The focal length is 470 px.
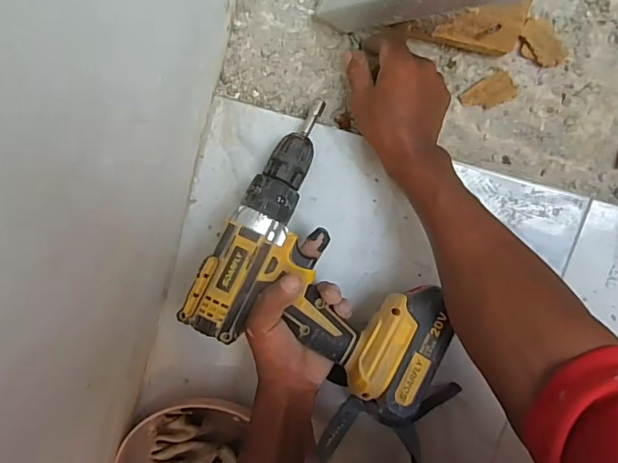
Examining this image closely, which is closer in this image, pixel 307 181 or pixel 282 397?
pixel 282 397

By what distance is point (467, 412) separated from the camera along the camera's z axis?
0.50 metres

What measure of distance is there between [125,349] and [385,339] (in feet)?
0.75

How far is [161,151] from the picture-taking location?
371mm

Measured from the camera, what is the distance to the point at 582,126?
0.46 metres

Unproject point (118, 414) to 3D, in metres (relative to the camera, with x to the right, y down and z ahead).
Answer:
(-0.187, 0.179, 0.465)

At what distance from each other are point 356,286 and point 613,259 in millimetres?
251

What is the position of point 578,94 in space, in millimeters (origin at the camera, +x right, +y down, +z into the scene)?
(259, -131, 455)

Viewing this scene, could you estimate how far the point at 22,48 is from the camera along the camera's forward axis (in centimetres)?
19.0

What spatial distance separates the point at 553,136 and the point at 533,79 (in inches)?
2.31

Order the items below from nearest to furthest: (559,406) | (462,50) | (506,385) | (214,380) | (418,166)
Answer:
(559,406) < (506,385) < (418,166) < (462,50) < (214,380)

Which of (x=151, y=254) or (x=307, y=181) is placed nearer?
(x=151, y=254)

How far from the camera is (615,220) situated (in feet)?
1.49

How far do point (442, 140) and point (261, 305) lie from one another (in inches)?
9.50

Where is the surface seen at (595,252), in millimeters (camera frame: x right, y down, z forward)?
(279, 21, 463)

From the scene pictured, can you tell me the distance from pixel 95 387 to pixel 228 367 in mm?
156

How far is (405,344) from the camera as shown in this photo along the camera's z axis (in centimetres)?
38.9

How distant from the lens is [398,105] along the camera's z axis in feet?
1.29

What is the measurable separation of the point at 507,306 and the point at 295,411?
19.9 cm

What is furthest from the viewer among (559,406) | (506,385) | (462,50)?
(462,50)

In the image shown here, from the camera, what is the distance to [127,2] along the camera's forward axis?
0.26 meters

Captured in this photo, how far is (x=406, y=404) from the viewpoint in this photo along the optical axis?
38.3cm

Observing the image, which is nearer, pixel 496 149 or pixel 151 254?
pixel 151 254
